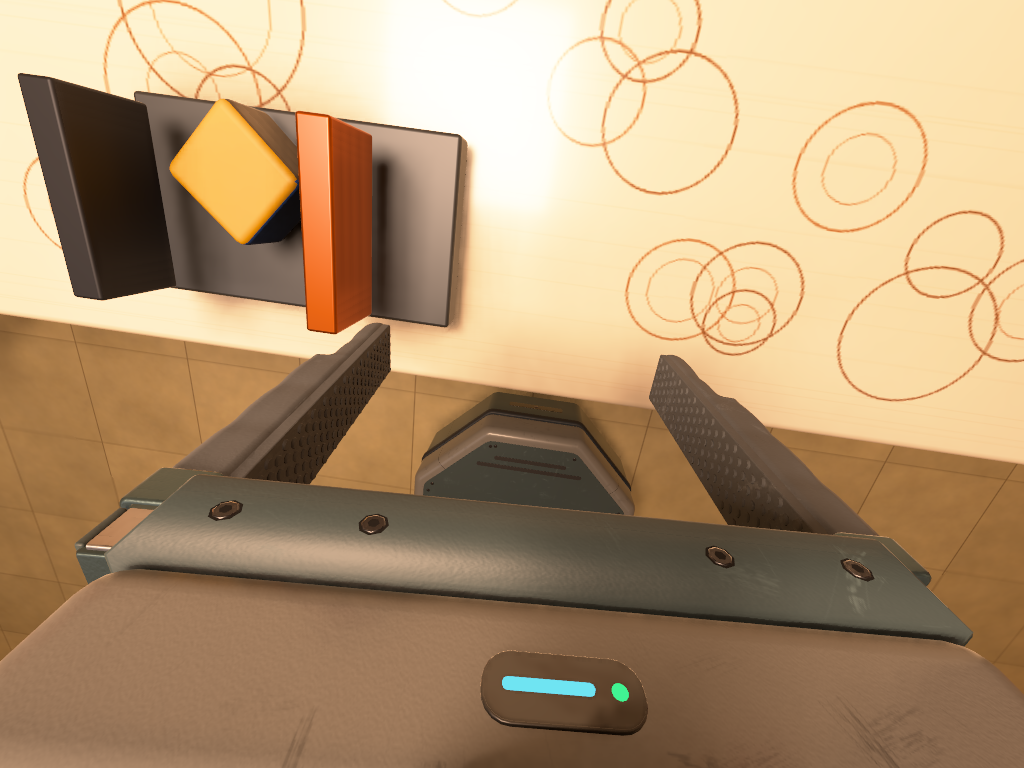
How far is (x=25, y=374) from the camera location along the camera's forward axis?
1.313 meters

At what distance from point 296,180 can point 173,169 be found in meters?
0.073

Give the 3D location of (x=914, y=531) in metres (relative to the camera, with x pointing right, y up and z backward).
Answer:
(1.218, -0.446, -1.290)

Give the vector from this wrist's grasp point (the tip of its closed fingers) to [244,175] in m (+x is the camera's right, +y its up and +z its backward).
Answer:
(-0.163, 0.112, -0.043)

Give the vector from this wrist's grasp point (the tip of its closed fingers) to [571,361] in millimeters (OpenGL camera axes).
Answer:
(44, 8, -145)

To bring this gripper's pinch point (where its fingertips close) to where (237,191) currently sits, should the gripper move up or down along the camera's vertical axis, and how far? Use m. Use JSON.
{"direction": "up", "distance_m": 0.104}

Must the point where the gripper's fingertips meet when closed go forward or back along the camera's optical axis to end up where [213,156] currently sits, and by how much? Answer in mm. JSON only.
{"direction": "forward", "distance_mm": 40}

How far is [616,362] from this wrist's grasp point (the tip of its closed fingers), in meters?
0.163

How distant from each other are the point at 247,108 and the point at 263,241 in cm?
7.5

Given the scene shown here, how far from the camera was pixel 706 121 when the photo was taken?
0.284 m

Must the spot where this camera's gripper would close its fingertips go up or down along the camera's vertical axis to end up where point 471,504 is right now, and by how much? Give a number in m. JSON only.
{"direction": "down", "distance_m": 0.032}

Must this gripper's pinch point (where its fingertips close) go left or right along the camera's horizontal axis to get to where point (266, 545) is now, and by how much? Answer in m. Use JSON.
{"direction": "left", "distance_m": 0.043}

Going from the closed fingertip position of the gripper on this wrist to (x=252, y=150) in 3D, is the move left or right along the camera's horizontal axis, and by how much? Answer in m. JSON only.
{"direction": "left", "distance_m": 0.155}

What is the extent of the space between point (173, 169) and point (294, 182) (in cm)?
7.2

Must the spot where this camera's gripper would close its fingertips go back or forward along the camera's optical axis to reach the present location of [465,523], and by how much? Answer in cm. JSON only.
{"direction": "back", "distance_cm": 13.5}

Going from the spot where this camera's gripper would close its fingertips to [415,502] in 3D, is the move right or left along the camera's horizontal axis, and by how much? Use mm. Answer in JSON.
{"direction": "left", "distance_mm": 23}

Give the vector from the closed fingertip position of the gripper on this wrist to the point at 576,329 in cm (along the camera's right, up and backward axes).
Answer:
(4.6, 3.3, -13.5)

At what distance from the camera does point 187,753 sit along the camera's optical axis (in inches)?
1.59

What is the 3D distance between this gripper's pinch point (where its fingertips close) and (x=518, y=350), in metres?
0.146

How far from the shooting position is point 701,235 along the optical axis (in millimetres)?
310
